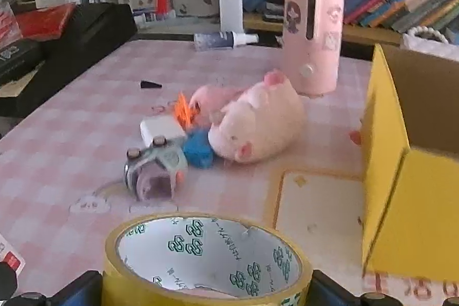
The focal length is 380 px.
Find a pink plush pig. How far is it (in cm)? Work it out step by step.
Pixel: (256, 126)
Opposite edges: (218, 154), (297, 94)
Span in pixels = sqrt((297 - 218)^2 + (154 - 94)^2) = 99 px
Actual span ≈ 10.4 cm
Distance from the camera = focal length * actual span / span in pixels = 380 * 10.4 / 99 = 39.9 cm
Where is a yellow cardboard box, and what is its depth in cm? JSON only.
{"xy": [456, 139], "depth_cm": 38.9}
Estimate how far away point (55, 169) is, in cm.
41.5
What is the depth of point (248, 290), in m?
0.150
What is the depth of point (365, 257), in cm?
28.2
